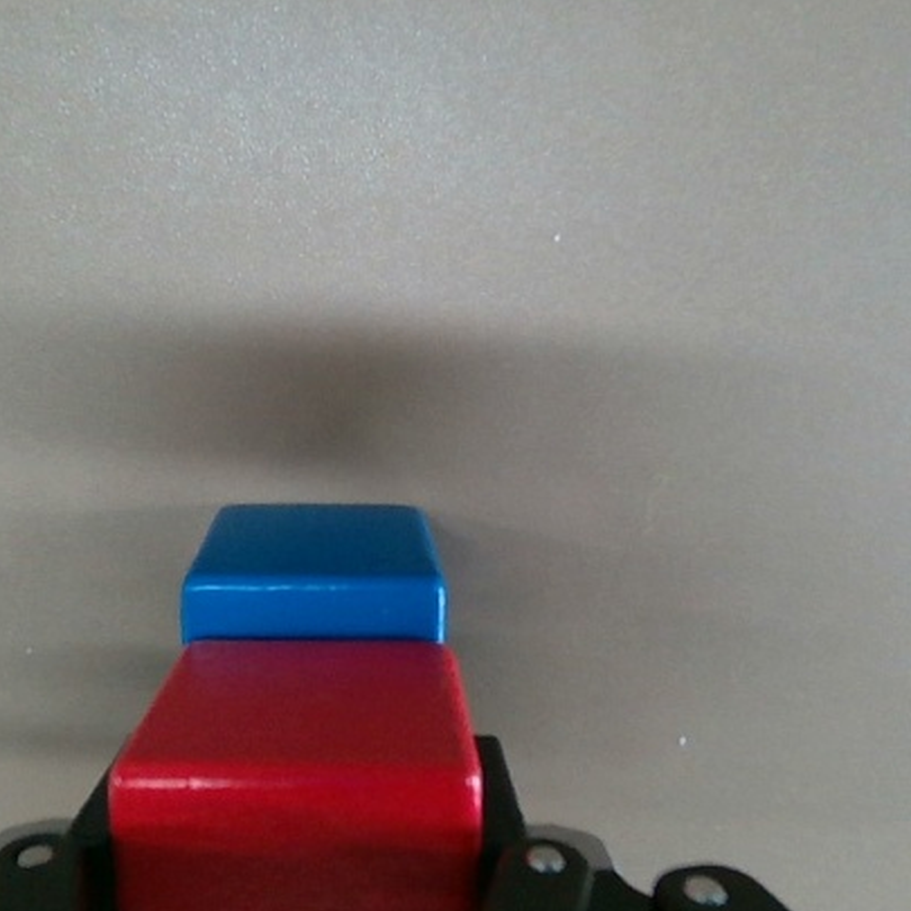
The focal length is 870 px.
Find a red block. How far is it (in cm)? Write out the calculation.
Position in the image: (298, 777)
Edges: (111, 821), (480, 821)
Size in pixels = 480 - 111 = 369 px
Actual size ≈ 5.0 cm
Distance from the camera = focal length * actual size / size in pixels = 870 * 5.0 / 369 = 11.8 cm
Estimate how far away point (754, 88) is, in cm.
18.7
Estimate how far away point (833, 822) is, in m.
0.233
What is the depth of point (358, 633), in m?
0.164
